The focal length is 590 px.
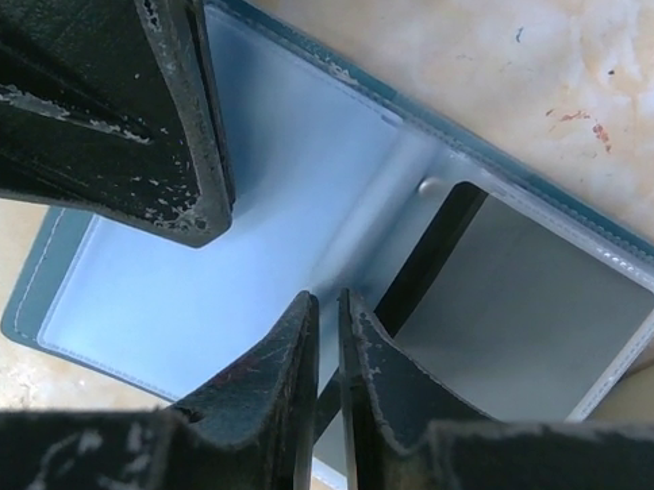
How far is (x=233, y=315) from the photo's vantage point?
0.151 meters

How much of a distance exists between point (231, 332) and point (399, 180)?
59mm

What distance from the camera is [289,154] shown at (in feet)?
0.448

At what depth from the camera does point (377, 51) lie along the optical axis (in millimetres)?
134

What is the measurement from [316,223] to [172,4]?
0.230 ft

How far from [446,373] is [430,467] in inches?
4.64

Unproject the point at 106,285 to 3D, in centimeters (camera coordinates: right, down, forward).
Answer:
(-5.5, 1.0, 14.8)

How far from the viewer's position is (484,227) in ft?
0.459

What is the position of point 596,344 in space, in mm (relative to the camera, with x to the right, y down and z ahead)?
(70, 26, 150)

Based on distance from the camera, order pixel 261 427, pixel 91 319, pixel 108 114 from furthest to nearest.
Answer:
pixel 91 319
pixel 108 114
pixel 261 427

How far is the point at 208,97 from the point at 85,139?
23 mm

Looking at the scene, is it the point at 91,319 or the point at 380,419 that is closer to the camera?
the point at 380,419

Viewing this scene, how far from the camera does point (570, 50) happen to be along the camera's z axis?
136 mm

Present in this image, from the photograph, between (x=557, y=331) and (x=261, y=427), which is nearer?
(x=261, y=427)

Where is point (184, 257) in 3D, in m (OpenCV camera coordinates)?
(-0.035, 0.003, 0.145)

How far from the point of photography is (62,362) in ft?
0.537

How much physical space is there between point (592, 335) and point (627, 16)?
7.9 cm

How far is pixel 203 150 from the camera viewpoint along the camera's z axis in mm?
108

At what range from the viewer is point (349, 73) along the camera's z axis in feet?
0.439

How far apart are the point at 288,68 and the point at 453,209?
5.1 centimetres

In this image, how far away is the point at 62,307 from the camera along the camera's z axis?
150 millimetres

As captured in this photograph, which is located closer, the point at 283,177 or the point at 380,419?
the point at 380,419

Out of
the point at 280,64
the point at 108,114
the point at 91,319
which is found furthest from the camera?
the point at 91,319
